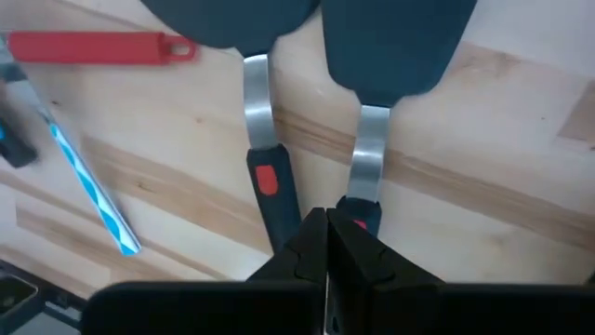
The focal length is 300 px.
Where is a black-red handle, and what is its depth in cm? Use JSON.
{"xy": [270, 164], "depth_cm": 18.1}
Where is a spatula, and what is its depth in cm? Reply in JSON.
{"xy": [224, 23], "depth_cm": 18.4}
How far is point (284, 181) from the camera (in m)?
0.185
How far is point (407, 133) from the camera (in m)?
0.184
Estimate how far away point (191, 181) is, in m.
0.233
